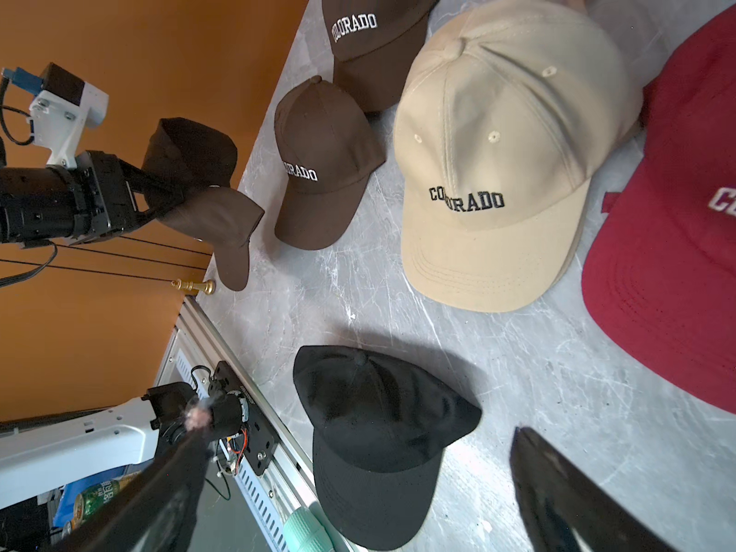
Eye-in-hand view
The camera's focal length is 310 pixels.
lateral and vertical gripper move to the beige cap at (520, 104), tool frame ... 4.7 inches right, 3.4 inches up
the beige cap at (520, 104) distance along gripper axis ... 7.8 inches
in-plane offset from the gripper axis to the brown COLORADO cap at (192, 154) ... 8.4 inches left, 1.4 inches up
